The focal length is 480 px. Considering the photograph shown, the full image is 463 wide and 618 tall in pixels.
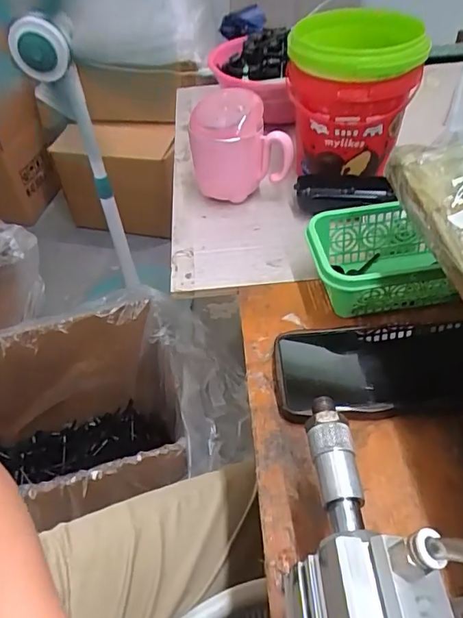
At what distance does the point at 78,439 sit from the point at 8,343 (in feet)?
0.820

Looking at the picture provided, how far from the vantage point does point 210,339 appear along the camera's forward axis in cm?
85.0

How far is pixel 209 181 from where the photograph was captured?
0.550 metres

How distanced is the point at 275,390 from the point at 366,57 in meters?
0.316

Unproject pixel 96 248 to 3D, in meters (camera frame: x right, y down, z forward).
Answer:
(-0.449, -0.202, 1.615)

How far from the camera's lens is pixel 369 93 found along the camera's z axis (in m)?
0.453

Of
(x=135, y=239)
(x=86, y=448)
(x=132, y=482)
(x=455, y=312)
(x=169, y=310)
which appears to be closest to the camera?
(x=455, y=312)

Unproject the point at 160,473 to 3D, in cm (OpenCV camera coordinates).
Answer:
(-9.0, 20.8, 61.3)

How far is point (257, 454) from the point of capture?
334 mm

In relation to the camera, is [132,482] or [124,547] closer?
[124,547]

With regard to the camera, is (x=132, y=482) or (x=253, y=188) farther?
(x=132, y=482)

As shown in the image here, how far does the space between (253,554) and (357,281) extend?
27.5 cm

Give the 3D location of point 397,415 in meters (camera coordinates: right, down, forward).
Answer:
(0.117, 0.075, 0.342)

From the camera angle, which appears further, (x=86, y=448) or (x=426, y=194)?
(x=86, y=448)

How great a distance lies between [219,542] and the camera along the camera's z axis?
1.514ft

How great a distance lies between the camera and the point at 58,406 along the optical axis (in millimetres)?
934

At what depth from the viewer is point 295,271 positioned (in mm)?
460

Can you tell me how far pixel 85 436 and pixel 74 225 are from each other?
3.409 feet

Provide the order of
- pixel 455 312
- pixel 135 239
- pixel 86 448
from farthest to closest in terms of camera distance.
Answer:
1. pixel 135 239
2. pixel 86 448
3. pixel 455 312

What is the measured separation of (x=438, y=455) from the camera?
0.319 m

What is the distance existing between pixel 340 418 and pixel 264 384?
115mm

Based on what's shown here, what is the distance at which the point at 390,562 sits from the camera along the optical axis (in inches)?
7.62

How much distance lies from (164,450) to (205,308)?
781 mm
